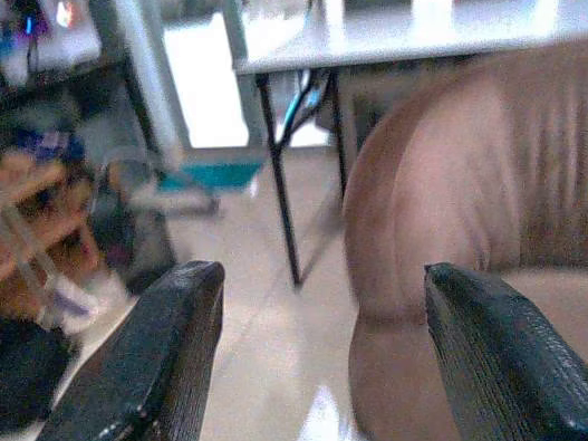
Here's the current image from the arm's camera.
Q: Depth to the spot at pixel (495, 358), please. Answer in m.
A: Close to 0.069 m.
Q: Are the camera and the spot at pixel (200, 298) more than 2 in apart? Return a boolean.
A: True
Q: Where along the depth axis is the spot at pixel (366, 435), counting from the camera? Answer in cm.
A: About 61.7 cm.
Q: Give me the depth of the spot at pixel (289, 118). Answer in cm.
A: Roughly 122.1 cm from the viewpoint.
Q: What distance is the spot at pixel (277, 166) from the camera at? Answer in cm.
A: The depth is 121.6 cm.
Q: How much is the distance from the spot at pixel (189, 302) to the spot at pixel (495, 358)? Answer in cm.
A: About 5.0 cm apart.
